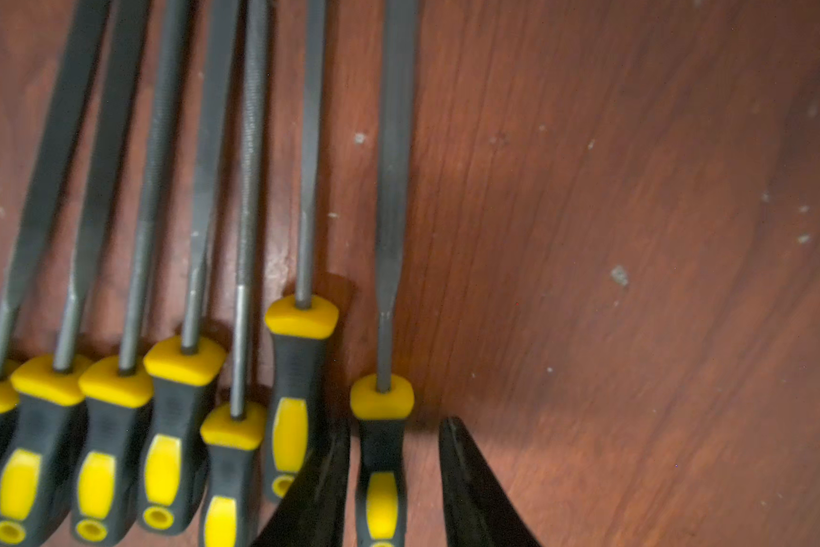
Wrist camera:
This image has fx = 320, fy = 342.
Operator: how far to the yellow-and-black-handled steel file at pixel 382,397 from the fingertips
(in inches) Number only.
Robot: 0.8
